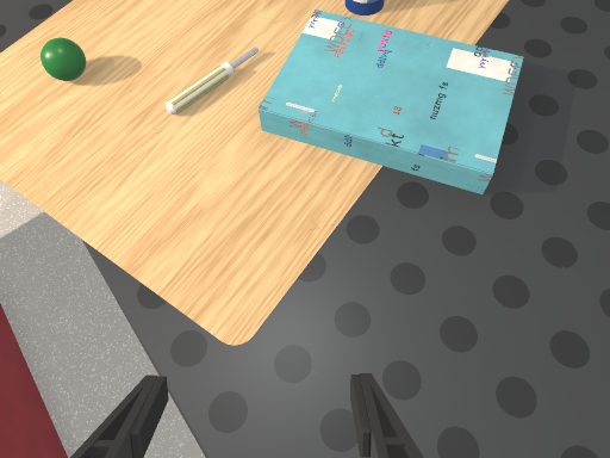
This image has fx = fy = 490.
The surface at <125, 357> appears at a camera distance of 109.9cm.
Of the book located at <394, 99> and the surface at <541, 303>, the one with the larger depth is the book located at <394, 99>.
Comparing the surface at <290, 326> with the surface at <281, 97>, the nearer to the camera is the surface at <290, 326>.
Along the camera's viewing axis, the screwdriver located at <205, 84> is 46.1cm out.
